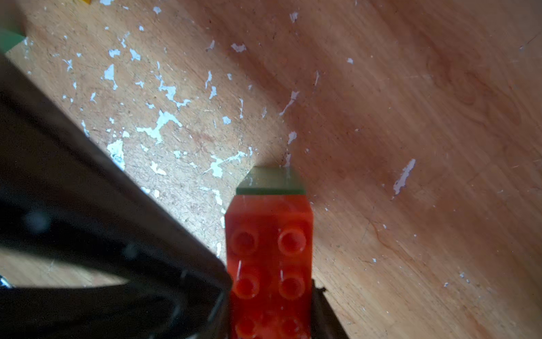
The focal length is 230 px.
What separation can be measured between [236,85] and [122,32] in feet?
0.299

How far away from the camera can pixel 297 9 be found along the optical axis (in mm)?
165

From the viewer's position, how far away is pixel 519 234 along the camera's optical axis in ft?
0.579

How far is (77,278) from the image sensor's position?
7.62 inches

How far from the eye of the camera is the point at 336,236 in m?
0.182

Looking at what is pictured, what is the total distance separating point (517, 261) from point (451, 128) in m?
0.113

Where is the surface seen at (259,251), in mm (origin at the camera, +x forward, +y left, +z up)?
(81, 4, -27)

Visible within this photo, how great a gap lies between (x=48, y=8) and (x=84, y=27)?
0.097 feet

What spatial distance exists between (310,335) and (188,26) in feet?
0.625

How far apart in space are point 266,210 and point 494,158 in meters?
0.192

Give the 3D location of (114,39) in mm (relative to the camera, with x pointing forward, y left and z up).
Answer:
(171, 116, 89)

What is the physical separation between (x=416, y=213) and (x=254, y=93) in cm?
15.1

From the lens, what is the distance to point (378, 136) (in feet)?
0.566

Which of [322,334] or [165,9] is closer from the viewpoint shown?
[322,334]

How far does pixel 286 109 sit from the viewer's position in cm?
17.3

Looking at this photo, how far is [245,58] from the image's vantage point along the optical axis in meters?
0.170

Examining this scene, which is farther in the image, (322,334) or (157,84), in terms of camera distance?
(157,84)

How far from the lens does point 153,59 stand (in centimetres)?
17.2

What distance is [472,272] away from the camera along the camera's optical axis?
0.181 m

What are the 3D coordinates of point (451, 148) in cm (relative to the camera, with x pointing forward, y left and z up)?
(17.2, -13.5, 1.5)

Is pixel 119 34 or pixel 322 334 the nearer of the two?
pixel 322 334
